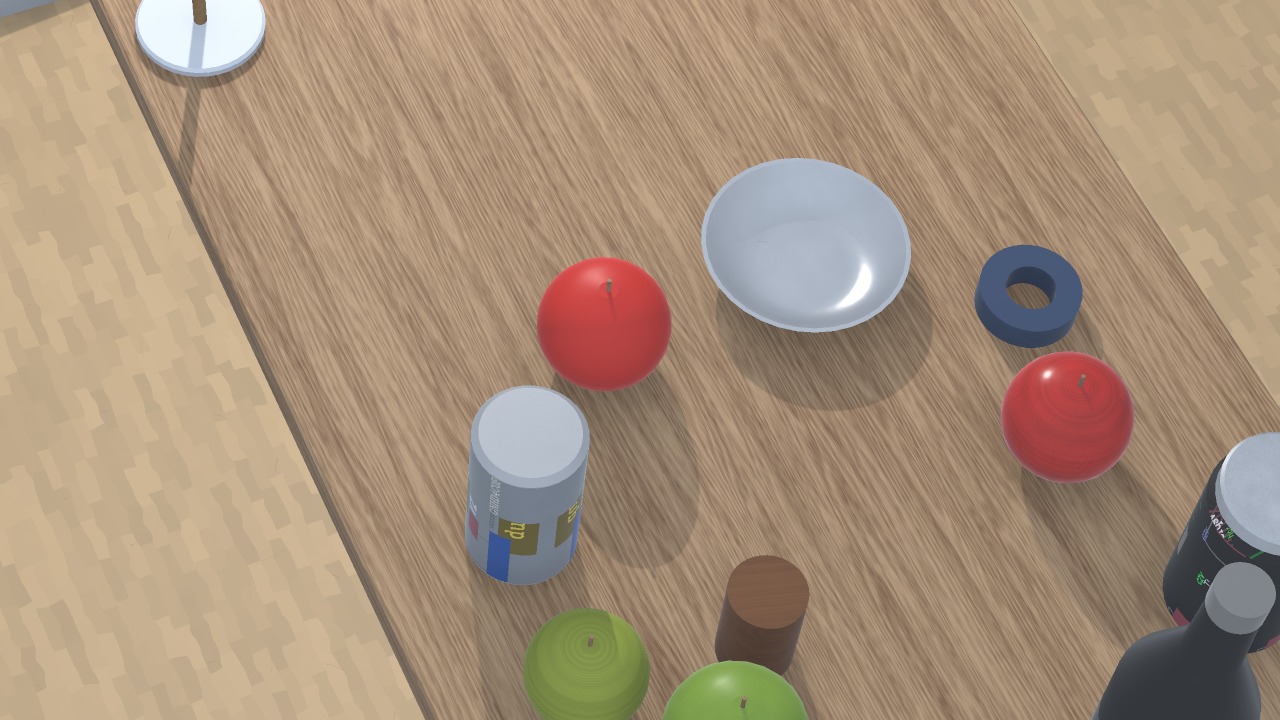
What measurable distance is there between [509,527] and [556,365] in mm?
138

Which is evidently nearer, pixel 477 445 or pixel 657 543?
pixel 477 445

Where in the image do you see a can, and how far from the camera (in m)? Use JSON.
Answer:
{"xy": [525, 484], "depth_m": 1.599}

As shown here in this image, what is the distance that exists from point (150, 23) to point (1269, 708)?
2.700 feet

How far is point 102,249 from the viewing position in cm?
291.7

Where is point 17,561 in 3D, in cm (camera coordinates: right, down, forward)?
(-58.0, 18.8, 272.5)

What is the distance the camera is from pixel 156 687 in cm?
266.8

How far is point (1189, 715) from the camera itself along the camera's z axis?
1451 mm

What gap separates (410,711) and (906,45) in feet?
3.238

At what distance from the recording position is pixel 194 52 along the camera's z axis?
1878 mm

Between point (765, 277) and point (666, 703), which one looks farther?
point (765, 277)

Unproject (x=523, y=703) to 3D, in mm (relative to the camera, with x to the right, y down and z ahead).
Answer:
(-66, 195, 1660)

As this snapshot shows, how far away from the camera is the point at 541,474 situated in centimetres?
160.0

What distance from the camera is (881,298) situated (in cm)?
180.6

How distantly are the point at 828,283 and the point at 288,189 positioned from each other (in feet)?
1.129

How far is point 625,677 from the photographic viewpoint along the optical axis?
1.611 meters

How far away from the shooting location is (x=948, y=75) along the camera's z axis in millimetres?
1927
